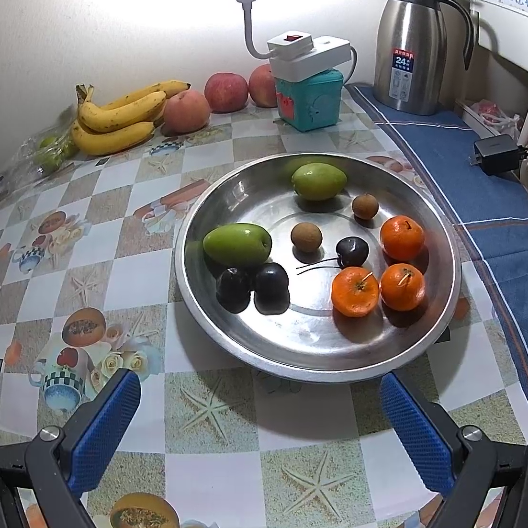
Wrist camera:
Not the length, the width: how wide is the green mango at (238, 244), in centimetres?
roughly 3.5 centimetres
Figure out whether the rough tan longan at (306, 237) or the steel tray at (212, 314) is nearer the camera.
the steel tray
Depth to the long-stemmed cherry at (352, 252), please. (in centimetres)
roughly 22.7 centimetres
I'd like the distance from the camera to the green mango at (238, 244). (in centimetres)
roughly 22.9 centimetres
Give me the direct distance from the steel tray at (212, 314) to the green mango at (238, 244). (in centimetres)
roughly 6.0 centimetres
